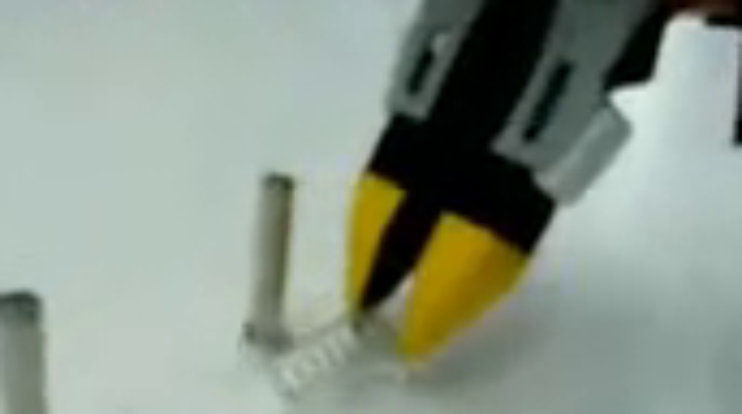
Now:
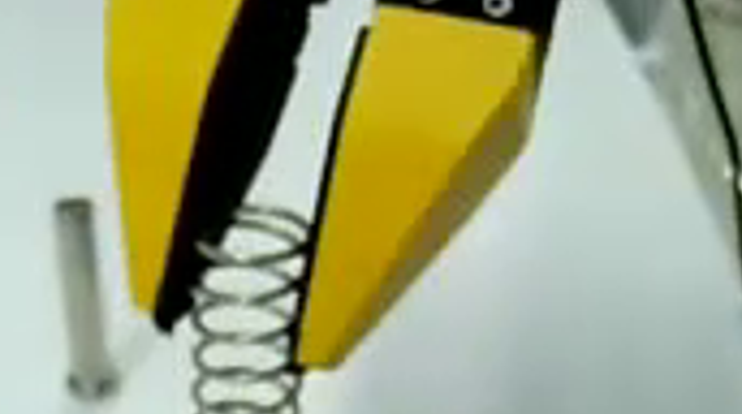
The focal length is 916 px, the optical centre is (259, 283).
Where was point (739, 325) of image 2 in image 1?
out of view
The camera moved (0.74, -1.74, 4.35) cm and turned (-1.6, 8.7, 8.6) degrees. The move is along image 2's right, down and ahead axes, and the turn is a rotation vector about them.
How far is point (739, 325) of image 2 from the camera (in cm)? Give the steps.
Match in image 1: out of view, so can't triangulate
Estimated depth ≈ 29.6 cm
